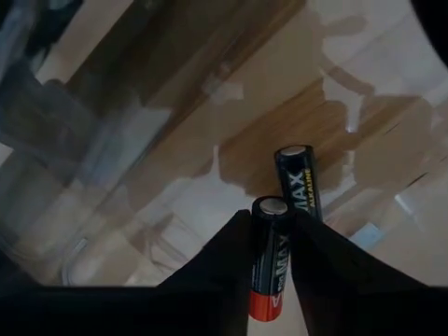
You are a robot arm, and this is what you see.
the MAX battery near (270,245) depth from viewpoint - 3.7 inches.
